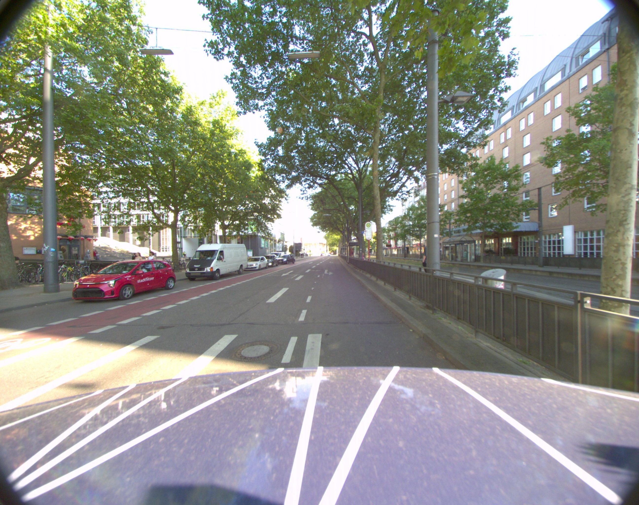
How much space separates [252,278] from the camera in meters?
16.1

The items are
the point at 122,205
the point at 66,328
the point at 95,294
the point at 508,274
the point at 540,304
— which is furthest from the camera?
the point at 122,205

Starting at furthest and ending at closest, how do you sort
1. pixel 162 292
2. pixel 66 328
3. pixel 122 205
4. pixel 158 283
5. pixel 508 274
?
pixel 122 205
pixel 508 274
pixel 162 292
pixel 158 283
pixel 66 328

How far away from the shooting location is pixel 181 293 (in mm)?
10428

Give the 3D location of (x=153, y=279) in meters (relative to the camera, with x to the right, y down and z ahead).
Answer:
(-7.23, 1.07, 9.69)

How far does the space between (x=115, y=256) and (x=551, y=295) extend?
61.7 m

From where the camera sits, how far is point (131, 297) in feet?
28.2

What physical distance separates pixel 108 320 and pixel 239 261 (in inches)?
480

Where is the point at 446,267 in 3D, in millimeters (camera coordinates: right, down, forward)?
(12999, 1321, 23115)

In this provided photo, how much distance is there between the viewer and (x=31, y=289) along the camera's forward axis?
37.3 feet

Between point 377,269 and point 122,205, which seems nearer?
point 377,269

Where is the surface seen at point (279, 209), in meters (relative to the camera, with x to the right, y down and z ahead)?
(-6.77, -7.39, 36.82)

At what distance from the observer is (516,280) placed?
1301 centimetres

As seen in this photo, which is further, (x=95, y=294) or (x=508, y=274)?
(x=508, y=274)

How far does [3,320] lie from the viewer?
21.1ft

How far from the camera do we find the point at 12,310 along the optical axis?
23.8 feet

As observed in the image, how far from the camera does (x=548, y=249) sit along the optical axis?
1187 inches

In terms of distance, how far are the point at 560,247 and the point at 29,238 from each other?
65.7m

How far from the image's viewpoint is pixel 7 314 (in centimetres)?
691

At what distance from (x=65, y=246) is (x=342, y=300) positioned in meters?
45.9

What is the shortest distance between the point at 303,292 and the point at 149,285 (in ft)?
21.3

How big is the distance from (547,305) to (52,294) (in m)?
15.1

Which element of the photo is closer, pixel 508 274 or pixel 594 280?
pixel 594 280
